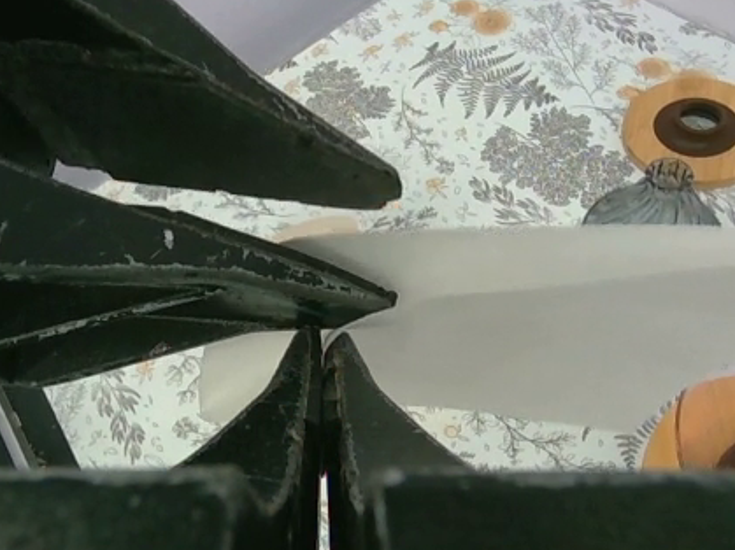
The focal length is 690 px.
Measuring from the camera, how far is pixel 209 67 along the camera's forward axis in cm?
11.5

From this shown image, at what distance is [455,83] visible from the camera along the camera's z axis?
0.702m

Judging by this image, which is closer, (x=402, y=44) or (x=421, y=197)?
(x=421, y=197)

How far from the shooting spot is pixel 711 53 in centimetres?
66.2

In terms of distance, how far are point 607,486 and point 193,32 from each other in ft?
0.342

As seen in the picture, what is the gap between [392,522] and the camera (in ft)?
0.116

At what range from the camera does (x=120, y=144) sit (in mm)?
132

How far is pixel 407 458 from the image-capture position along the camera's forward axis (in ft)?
0.268

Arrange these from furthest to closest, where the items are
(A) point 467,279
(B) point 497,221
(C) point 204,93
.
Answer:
1. (B) point 497,221
2. (A) point 467,279
3. (C) point 204,93

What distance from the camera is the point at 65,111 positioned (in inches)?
4.84

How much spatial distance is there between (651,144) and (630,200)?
0.064 meters

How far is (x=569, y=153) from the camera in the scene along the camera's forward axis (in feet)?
2.067

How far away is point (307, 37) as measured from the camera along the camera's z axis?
0.851 metres

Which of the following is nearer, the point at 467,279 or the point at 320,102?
the point at 467,279

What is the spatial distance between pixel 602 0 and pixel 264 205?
1.365 feet

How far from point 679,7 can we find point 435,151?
0.290 metres

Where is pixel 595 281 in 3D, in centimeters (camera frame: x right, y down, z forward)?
(4.6, 0.1, 14.2)

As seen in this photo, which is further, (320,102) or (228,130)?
(320,102)

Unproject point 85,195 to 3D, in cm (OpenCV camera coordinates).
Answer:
(-4.0, -1.1, 9.6)

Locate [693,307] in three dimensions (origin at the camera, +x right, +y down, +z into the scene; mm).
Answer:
(66, 7, 142)

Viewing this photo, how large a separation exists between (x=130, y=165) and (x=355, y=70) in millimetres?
632

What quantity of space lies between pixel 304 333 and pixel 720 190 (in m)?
0.541

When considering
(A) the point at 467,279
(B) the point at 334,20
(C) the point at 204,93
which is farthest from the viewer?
(B) the point at 334,20
